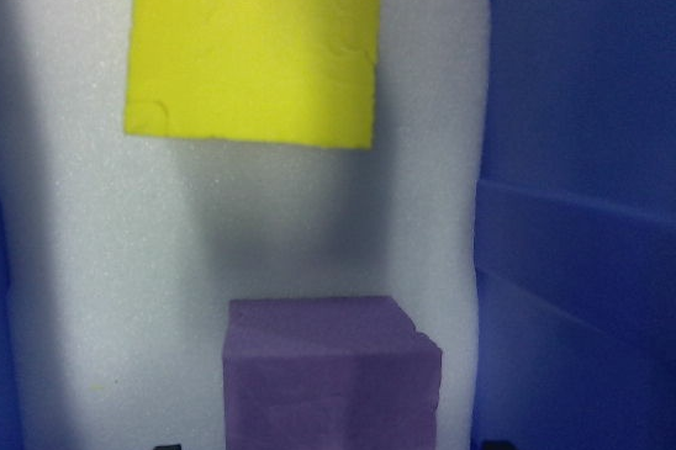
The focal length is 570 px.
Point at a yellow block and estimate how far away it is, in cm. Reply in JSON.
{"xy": [254, 49], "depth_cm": 13.3}
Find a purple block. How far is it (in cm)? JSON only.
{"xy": [331, 444], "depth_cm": 15.6}
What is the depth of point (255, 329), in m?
0.173
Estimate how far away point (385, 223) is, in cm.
20.6
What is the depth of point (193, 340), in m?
0.210
